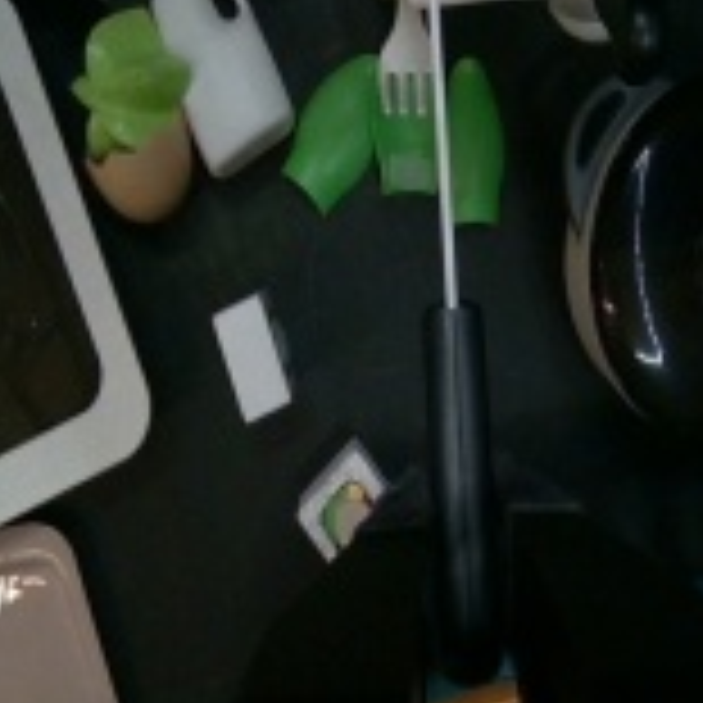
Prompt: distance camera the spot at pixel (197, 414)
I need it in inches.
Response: approx. 13.3 inches

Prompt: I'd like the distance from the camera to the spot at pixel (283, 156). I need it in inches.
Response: approx. 12.9 inches

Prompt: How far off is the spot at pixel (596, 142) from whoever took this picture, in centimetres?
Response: approx. 28.3 centimetres

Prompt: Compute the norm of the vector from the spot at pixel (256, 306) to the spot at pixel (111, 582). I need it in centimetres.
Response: approx. 13.0 centimetres

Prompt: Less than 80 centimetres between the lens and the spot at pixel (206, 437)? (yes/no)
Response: yes

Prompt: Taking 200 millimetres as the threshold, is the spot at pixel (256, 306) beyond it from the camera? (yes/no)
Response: yes

